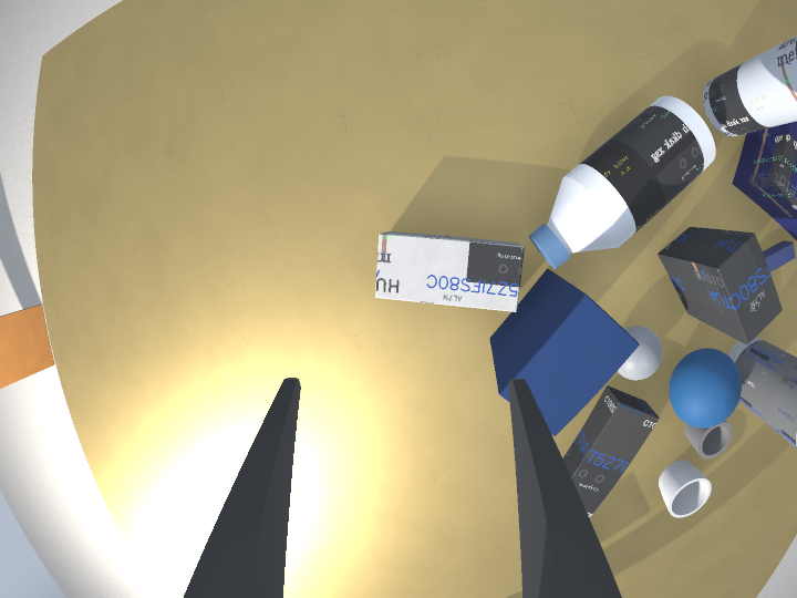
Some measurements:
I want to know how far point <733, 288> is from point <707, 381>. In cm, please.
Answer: 8.5 cm.
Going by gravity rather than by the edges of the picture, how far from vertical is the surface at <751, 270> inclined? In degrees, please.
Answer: 90°.
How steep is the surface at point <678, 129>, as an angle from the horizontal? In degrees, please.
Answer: 18°.
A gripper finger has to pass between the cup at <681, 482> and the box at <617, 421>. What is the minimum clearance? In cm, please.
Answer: 6.7 cm.
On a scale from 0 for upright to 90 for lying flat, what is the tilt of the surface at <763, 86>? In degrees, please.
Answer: 0°.
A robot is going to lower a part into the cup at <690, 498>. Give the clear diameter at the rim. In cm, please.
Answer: 4.2 cm.
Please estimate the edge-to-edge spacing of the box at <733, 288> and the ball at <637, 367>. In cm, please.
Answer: 4.1 cm.
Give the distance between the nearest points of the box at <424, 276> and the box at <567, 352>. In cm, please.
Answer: 0.6 cm.
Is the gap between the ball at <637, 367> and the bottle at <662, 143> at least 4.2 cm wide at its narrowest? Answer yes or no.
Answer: Yes.
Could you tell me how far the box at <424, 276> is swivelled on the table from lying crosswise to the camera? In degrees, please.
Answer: 4°.
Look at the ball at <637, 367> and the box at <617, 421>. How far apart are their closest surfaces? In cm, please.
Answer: 1.8 cm.
